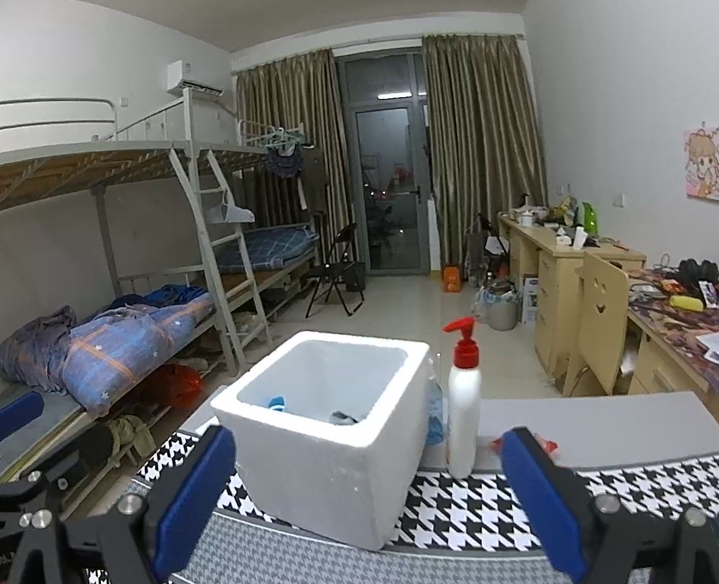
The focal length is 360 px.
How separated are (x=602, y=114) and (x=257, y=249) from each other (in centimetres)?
316.5

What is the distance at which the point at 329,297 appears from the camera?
357.5 centimetres

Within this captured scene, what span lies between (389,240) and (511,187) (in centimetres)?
149.7

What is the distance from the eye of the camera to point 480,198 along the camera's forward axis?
3.503 metres

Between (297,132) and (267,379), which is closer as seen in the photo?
(267,379)

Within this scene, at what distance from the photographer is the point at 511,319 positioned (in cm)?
243.9

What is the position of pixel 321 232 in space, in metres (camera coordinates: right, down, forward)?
(-0.416, -0.660, 3.928)

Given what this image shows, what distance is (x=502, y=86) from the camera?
10.146ft

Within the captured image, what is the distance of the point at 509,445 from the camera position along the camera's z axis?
0.101m

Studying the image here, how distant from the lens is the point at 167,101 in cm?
268.6

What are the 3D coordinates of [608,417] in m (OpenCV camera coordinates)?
(0.388, 0.183, 0.428)

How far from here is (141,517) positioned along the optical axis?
2.40 inches

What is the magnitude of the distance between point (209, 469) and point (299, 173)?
344.8 cm

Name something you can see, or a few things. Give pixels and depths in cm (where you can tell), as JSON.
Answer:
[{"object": "red packet", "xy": [544, 446]}, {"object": "grey cloth", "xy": [346, 417]}, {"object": "white foam box", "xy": [331, 476], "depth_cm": 26.7}]

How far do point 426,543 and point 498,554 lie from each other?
78 mm

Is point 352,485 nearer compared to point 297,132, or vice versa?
point 352,485

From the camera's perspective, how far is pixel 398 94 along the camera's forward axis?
3.537 meters
